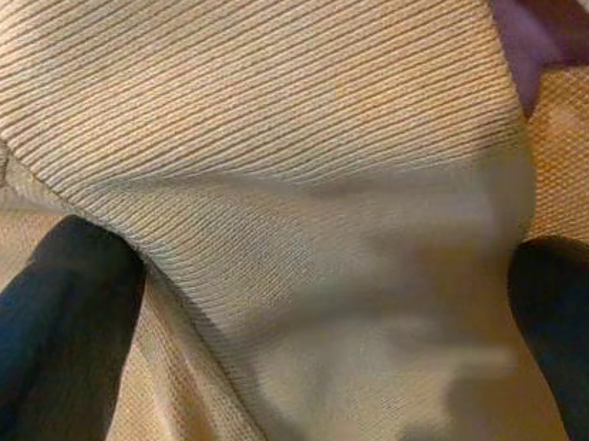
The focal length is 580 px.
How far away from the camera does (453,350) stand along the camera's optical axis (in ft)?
0.366

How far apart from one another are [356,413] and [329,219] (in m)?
0.048

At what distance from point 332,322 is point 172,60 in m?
0.058

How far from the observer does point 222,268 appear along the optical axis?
0.094m

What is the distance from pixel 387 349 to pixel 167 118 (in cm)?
6.5

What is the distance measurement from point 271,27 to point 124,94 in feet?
0.065

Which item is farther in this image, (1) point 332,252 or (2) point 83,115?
(1) point 332,252

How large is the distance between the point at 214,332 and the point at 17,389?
0.153ft

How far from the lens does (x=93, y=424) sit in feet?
0.237

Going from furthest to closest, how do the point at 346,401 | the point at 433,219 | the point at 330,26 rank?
the point at 346,401 → the point at 433,219 → the point at 330,26

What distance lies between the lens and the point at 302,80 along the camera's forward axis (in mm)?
70

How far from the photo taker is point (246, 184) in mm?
81

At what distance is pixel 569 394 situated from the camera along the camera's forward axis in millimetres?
82

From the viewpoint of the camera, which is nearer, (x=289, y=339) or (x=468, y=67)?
(x=468, y=67)

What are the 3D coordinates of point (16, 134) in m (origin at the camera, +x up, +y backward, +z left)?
(0.011, -0.073, 0.036)

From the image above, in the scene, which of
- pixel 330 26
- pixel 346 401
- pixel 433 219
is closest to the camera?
pixel 330 26

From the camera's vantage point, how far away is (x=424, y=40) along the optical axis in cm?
7.0

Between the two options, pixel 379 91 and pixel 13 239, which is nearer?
pixel 379 91

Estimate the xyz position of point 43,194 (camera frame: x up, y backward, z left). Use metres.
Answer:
(0.004, -0.079, 0.035)

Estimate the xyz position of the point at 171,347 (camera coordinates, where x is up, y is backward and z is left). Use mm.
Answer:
(-23, -106, 23)

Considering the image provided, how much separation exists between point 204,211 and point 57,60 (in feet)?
0.093

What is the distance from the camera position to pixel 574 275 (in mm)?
85

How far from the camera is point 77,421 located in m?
0.069
